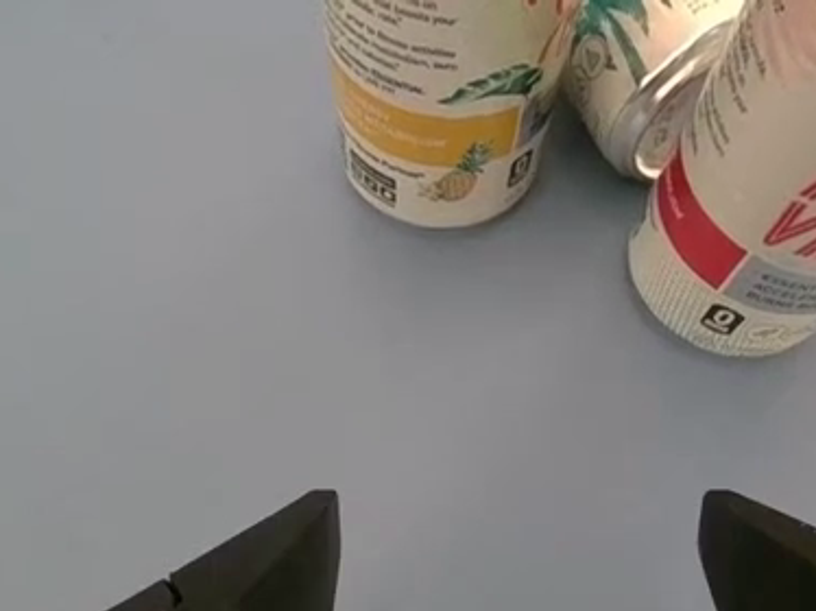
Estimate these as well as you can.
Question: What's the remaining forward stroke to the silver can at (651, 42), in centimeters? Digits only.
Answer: 9.0

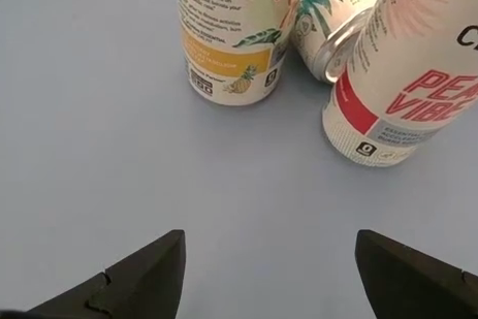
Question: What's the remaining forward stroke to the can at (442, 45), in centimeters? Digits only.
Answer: 2.0

